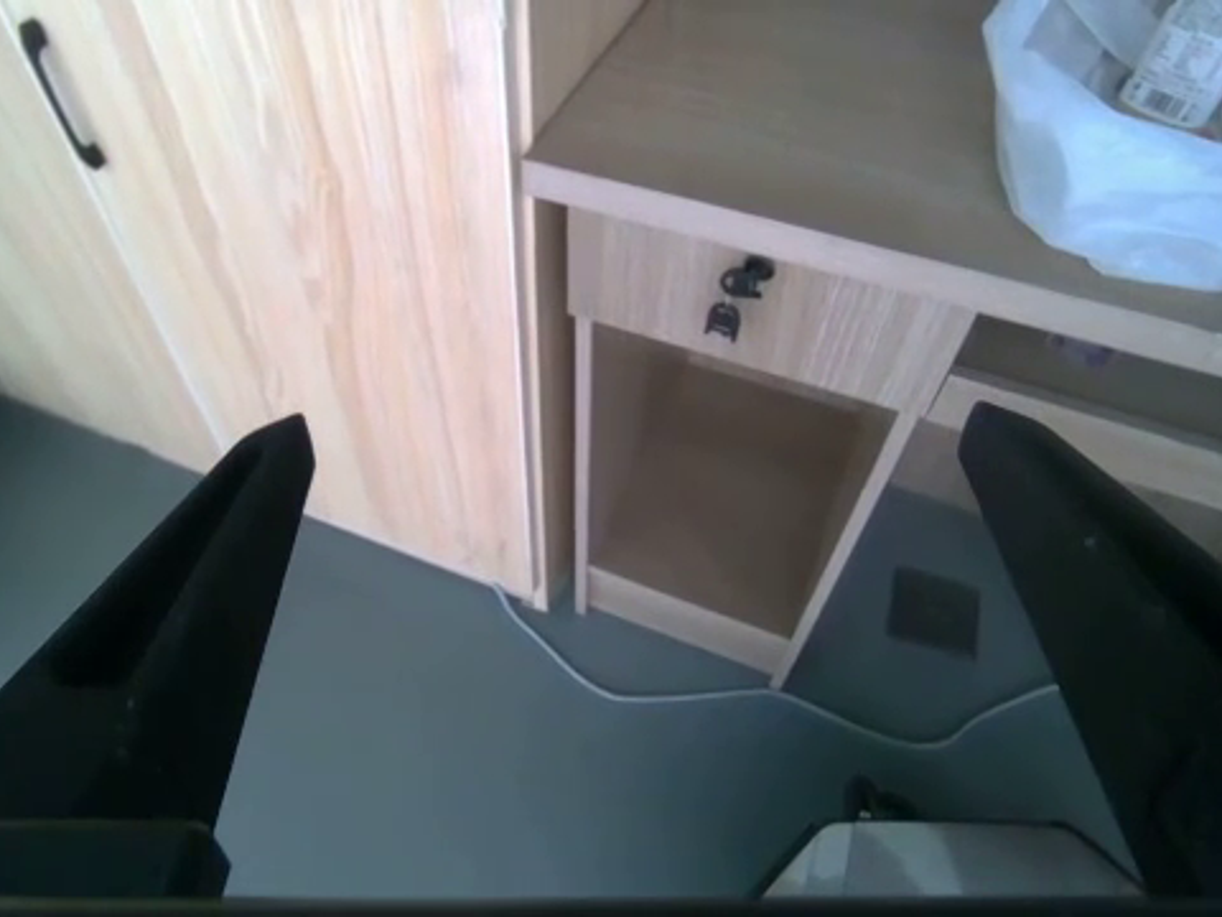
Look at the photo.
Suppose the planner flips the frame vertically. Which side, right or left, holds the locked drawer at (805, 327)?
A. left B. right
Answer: B
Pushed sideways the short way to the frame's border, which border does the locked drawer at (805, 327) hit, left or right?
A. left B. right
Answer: B
